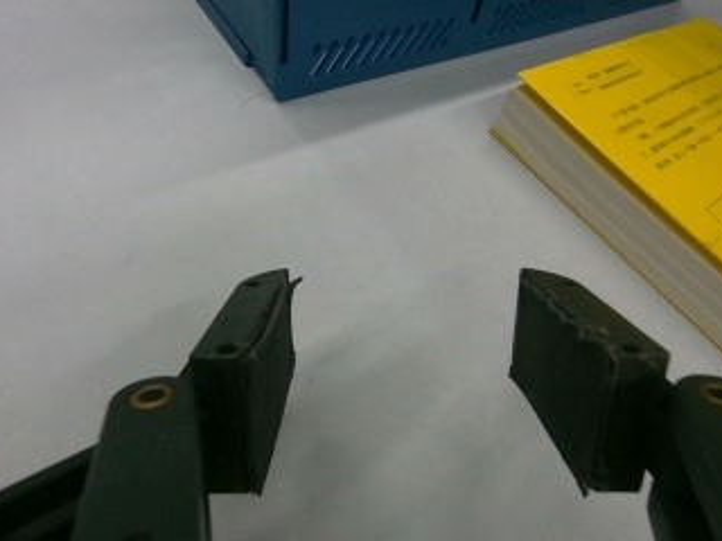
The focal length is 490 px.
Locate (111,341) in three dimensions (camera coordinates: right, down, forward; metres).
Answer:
(-0.061, 0.017, 0.119)

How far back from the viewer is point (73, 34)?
0.586ft

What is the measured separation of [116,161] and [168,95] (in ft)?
0.111

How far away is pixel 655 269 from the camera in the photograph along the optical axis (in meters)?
0.152

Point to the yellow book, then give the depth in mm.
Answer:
[720, 158], 159 mm

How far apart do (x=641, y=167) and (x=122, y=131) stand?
6.42 inches

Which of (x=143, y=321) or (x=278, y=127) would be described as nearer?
(x=143, y=321)

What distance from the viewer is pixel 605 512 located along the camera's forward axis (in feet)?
0.367

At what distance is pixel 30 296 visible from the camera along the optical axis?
0.122m

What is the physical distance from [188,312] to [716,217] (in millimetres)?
152

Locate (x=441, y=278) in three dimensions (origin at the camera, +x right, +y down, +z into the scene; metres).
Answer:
(0.024, 0.002, 0.144)

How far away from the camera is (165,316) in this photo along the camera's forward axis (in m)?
0.125

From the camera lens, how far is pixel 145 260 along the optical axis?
13.3cm

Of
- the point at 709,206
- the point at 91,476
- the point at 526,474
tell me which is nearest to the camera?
the point at 91,476

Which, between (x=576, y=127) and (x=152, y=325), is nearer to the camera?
(x=152, y=325)

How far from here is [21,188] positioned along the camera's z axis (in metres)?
0.139

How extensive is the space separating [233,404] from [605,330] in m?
0.057

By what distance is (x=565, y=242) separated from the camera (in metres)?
0.160
